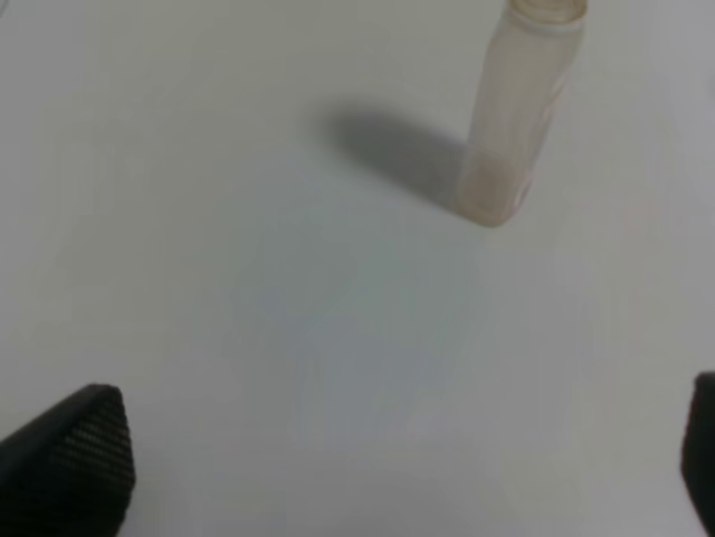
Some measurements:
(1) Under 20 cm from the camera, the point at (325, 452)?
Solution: nope
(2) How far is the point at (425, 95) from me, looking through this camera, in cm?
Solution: 55 cm, roughly.
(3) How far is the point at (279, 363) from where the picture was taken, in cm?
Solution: It's 40 cm away.
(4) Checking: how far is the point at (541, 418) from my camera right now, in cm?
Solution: Looks like 39 cm.
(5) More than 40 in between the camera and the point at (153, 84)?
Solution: nope
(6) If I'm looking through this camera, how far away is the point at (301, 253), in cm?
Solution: The point at (301, 253) sits about 44 cm away.
